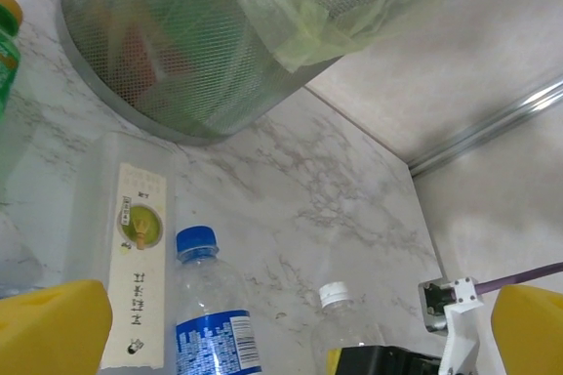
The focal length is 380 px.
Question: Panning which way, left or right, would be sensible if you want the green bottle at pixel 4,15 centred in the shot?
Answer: Left

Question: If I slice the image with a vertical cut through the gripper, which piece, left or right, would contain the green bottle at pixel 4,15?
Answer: Left

